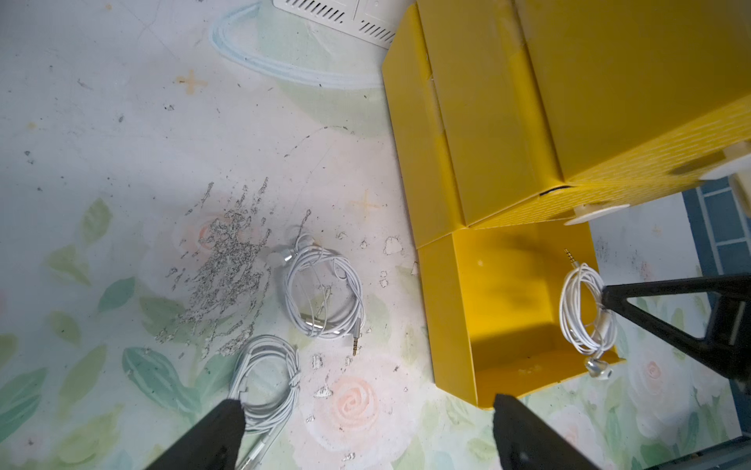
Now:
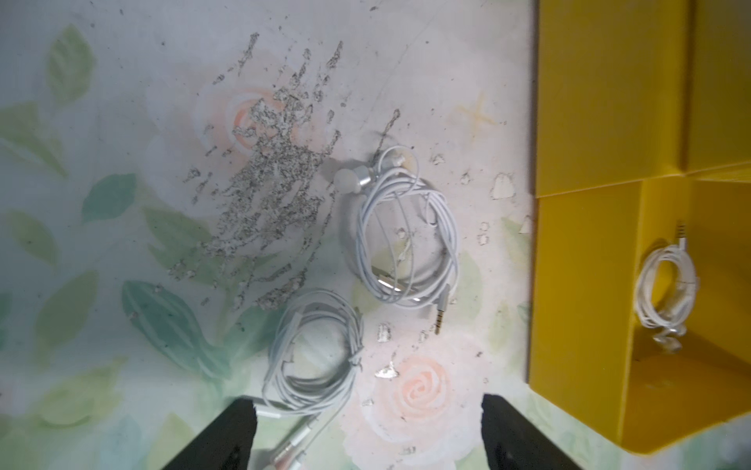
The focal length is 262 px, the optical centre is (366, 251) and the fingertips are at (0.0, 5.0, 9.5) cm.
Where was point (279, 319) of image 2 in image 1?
[235, 361]
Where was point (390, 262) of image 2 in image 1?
[315, 309]
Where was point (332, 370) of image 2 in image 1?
[279, 395]
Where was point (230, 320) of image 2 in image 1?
[199, 366]
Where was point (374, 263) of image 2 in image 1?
[303, 310]
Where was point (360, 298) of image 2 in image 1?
[296, 338]
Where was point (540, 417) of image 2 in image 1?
[459, 415]
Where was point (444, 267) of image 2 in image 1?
[354, 306]
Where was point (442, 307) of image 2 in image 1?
[357, 335]
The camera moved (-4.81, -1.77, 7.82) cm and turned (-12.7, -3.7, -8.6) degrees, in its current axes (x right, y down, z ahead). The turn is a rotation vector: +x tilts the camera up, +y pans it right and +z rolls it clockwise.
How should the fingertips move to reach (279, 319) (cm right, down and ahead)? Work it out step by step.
Match in image 1: (235, 361)
Lens distortion: small, but non-square pixels can throw off triangulation
Depth ≈ 14.7 cm
Right of the camera ≈ -4.9 cm
Down from the camera ≈ 3.5 cm
Offset = (right, down, depth) − fingertips = (-4.9, 3.5, 14.7) − (0.0, 5.0, 9.5) = (-4.9, -1.5, 5.2) cm
If I closed now, would that point be between the fingertips? no
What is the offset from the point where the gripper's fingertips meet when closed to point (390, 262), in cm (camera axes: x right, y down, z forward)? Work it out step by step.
Match in image 1: (315, 309)
Lens distortion: small
Corrected for the turn = (315, 309) rotated by (12.7, 3.7, 8.6) degrees = (330, 243)
Disparity in x = 330 − 390 = -60 px
Pixels from centre = 330 − 366 = -36 px
Depth = (focal length × move right − pixels from centre × move ahead) ÷ disparity = (262 × (-4.81) − (-36) × 7.82) ÷ (-60) = (-1260.22 − (-281.52)) ÷ (-60) = -978.7 ÷ (-60) = 16.3 cm
Right of the camera = (x − centre x) × depth ÷ focal length = (390 − 366) × 16.3 ÷ 262 = 1.5 cm
Down from the camera = (y − centre y) × depth ÷ focal length = (262 − 251) × 16.3 ÷ 262 = 0.7 cm
Offset = (right, down, depth) − fingertips = (1.5, 0.7, 16.3) − (0.0, 5.0, 9.5) = (1.5, -4.3, 6.8) cm
If I closed now, would that point be between the fingertips? no
